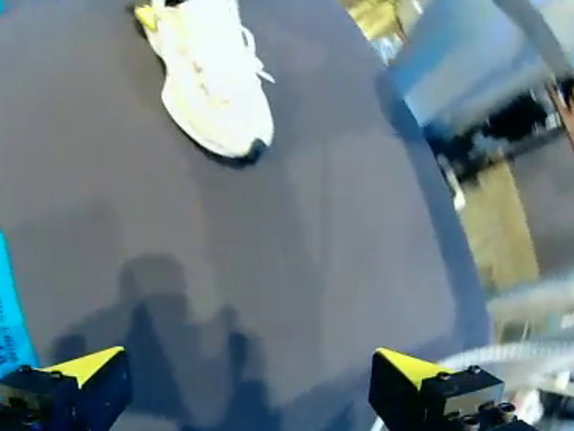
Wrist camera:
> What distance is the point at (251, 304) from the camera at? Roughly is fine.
36cm
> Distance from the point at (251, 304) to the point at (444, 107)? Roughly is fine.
79cm
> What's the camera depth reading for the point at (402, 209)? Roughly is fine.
48cm
